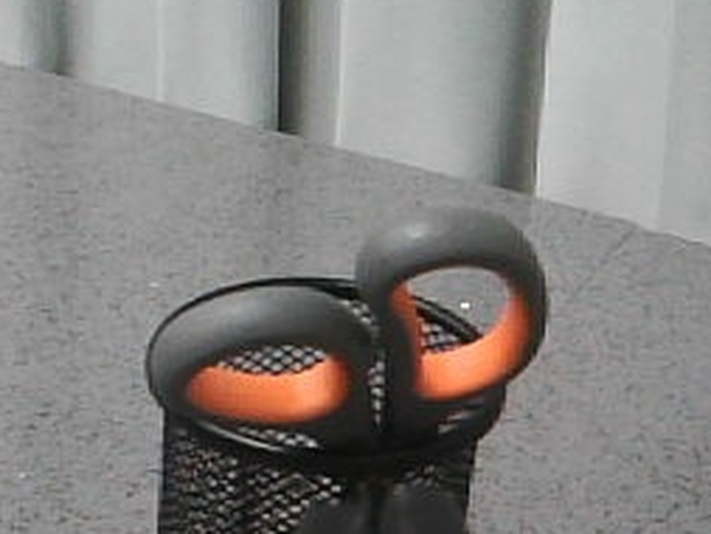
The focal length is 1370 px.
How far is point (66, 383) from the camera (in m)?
0.505
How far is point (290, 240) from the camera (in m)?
0.637
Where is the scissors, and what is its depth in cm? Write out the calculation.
Pixel: (349, 394)
Edge pixels: (190, 419), (543, 280)
Span in pixels = sqrt((543 - 190)^2 + (419 - 280)^2) = 379 px
True span ≈ 7.2 cm
Distance from the camera = focal length * true span / span in pixels = 1370 * 7.2 / 379 = 26.0 cm
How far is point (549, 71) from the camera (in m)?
0.705
